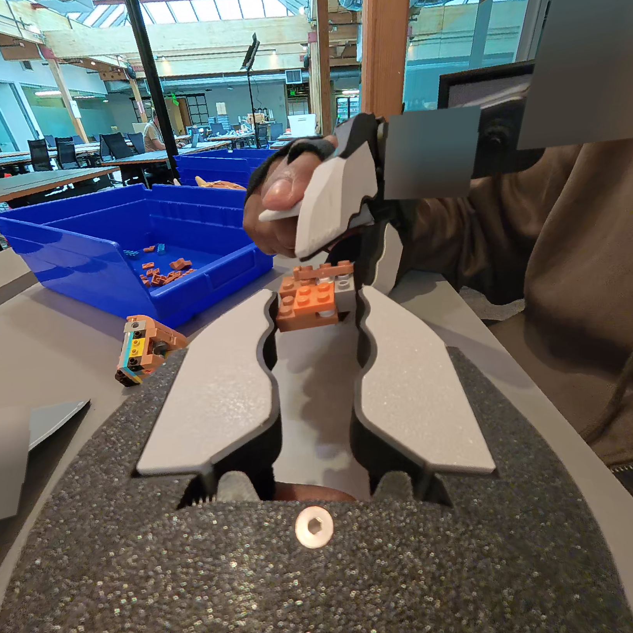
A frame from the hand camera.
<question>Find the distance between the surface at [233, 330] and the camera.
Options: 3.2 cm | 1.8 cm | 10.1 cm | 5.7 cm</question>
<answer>10.1 cm</answer>
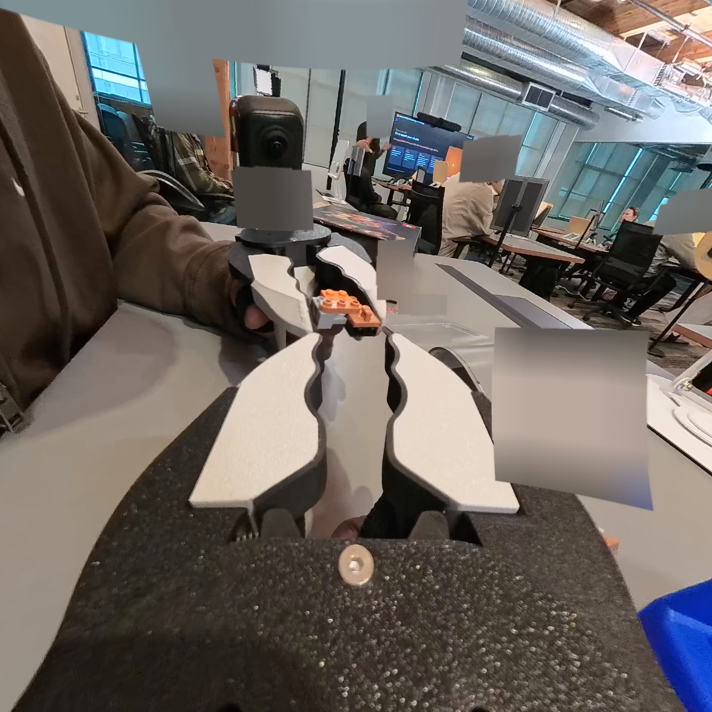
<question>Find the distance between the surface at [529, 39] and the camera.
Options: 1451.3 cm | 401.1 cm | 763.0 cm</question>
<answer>401.1 cm</answer>
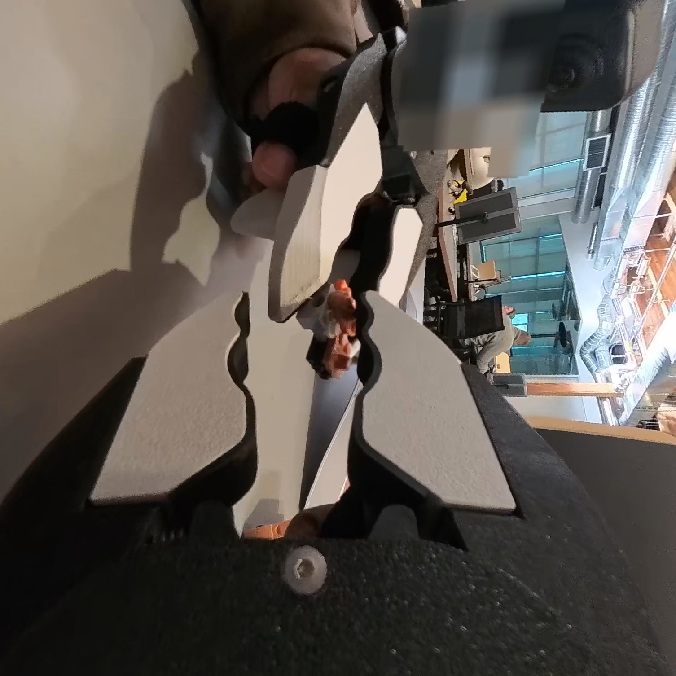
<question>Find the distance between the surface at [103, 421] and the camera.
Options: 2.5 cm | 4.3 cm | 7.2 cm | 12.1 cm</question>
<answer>7.2 cm</answer>
